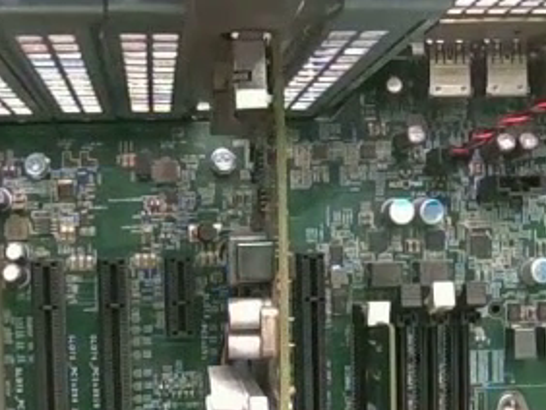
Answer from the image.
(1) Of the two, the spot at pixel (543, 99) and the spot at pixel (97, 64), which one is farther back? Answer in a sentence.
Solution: I think the spot at pixel (543, 99).
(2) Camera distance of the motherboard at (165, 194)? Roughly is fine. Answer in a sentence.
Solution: I'd estimate 24cm.
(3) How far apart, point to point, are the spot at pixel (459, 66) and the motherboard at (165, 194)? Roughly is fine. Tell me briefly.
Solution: Straight line: 10cm.
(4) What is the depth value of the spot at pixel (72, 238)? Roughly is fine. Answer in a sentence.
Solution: It's 24cm away.
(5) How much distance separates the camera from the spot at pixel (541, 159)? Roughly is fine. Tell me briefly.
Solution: Approximately 26cm.
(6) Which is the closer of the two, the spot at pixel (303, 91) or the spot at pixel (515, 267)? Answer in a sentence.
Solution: The spot at pixel (303, 91) sits closer.
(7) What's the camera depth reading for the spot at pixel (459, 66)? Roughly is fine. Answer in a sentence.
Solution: I'd estimate 24cm.
